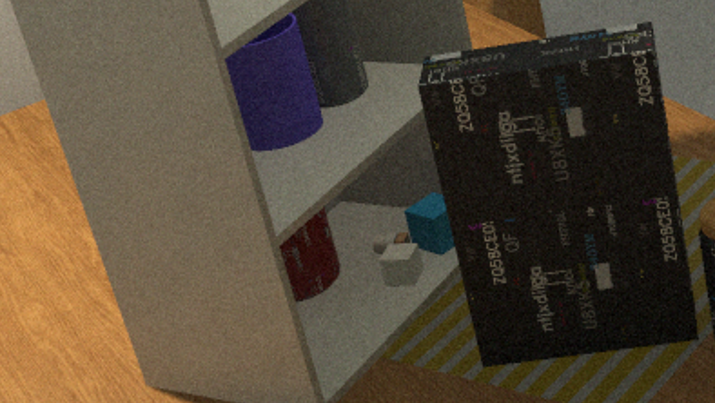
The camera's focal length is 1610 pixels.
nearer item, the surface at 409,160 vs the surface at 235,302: the surface at 235,302
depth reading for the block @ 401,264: 1.56 m
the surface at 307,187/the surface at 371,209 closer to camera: the surface at 307,187
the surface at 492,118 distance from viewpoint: 1.32 m
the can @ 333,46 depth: 1.53 m
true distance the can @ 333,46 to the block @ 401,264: 0.22 m
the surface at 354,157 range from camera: 1.45 m
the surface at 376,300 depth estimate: 1.56 m
